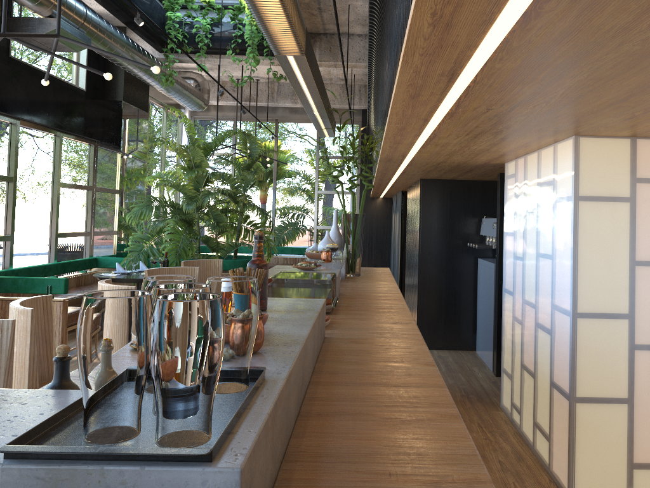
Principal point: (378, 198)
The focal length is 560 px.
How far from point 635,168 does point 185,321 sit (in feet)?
9.73

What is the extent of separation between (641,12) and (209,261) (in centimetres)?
457

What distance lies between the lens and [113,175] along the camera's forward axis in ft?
28.7

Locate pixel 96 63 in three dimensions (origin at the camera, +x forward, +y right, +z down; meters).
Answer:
(8.50, -4.27, -2.04)

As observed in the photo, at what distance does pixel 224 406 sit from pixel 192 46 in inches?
330

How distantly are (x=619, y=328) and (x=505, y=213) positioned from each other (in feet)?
5.54

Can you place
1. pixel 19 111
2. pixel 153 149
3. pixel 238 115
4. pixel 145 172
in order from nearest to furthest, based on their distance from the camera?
pixel 19 111
pixel 145 172
pixel 153 149
pixel 238 115

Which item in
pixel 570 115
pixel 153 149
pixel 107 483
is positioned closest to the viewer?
pixel 107 483

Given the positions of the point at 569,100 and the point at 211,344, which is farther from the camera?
the point at 569,100

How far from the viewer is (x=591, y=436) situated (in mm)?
3115

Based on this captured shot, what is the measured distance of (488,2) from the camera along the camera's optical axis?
129 cm

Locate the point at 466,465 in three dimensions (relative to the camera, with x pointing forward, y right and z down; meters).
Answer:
(1.10, 0.17, 0.52)

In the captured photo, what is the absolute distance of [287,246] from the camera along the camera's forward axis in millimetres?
12997

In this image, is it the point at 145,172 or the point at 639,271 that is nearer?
the point at 639,271

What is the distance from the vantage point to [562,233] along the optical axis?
3320 mm

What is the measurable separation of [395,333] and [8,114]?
616cm

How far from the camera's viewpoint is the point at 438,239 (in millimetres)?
6718

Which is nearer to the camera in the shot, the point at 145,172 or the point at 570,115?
the point at 570,115

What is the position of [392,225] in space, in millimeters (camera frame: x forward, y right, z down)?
(11773, 290, 550)

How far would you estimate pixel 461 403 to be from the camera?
4745 mm

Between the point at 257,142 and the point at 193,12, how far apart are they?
90.5 inches

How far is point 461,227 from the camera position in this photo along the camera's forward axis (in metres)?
6.73

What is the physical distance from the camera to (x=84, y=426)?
802mm
